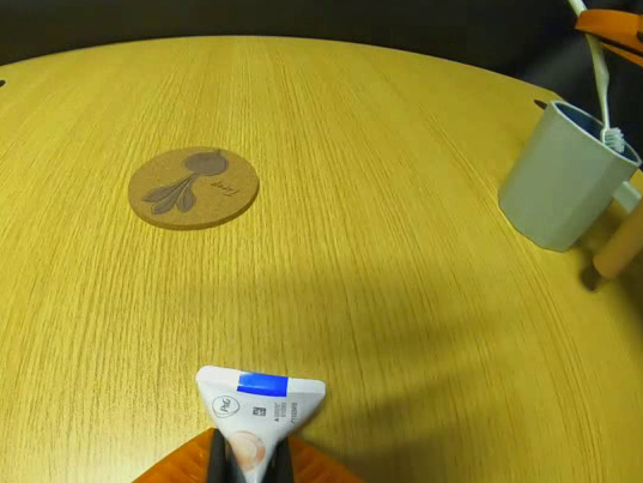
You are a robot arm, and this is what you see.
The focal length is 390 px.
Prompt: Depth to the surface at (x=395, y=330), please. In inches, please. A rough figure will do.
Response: 7 in

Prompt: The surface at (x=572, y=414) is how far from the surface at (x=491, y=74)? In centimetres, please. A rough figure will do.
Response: 64 cm

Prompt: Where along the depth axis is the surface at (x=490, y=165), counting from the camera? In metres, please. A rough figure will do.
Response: 0.33 m

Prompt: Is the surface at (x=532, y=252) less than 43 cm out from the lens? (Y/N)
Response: Y

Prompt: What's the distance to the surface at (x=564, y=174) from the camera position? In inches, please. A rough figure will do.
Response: 8 in

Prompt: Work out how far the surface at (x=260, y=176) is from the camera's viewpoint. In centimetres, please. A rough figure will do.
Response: 26 cm

